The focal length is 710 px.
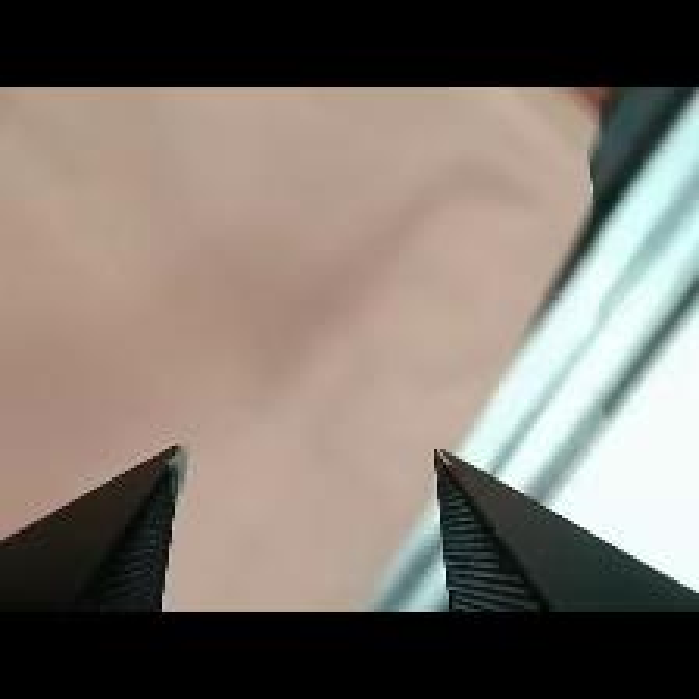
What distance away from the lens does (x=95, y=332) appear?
0.318 meters

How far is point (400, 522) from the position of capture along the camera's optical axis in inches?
12.06

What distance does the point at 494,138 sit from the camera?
0.291 meters

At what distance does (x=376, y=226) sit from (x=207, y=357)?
9.1 centimetres

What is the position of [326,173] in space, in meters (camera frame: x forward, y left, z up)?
(0.297, -0.009, 0.089)

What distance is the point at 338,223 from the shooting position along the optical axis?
0.299 meters

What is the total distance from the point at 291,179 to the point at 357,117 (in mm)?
37

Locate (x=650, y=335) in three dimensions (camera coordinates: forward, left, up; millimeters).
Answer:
(287, -139, 21)

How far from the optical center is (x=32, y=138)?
1.039 ft

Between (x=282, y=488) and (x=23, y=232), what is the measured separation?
161 millimetres

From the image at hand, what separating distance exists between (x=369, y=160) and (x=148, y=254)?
0.103 m

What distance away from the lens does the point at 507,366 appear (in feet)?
0.967

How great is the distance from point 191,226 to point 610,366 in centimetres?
18.4

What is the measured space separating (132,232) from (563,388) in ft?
0.637

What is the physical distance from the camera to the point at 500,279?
0.294 m

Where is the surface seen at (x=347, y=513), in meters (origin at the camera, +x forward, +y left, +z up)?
(0.309, -0.019, -0.054)

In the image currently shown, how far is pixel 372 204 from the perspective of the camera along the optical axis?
0.973 ft

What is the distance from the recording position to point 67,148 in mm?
315
